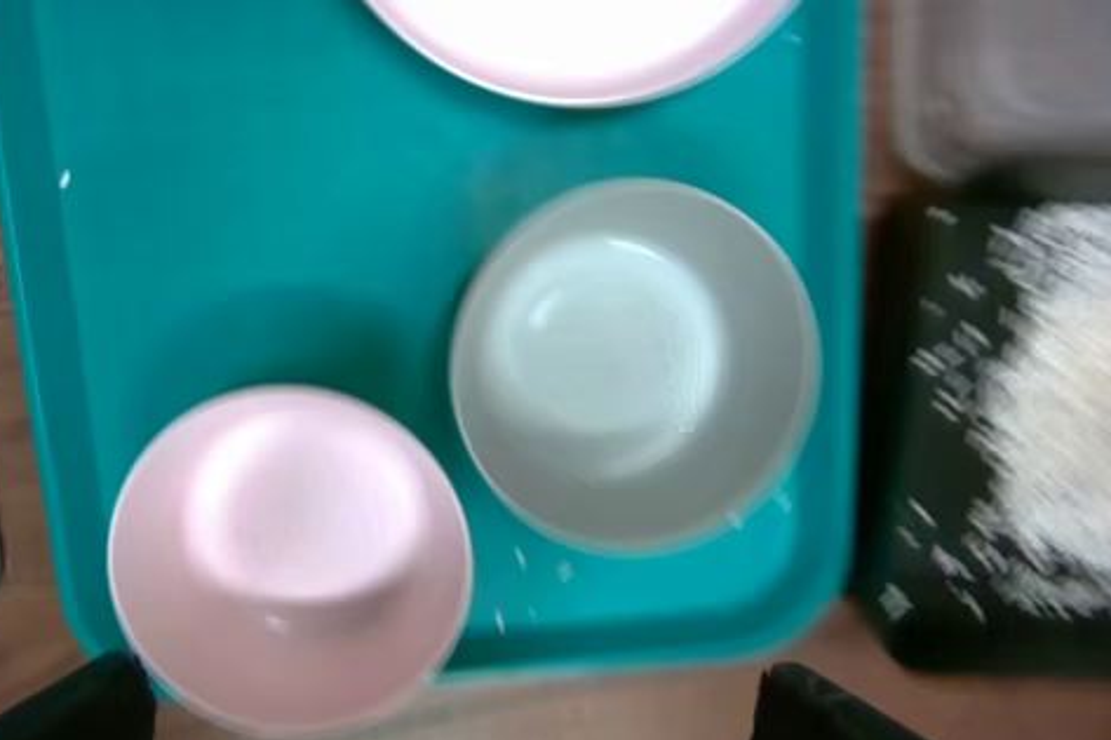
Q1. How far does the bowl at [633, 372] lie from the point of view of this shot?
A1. Roughly 28.6 centimeters

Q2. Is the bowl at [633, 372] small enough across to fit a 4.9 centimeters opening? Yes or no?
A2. No

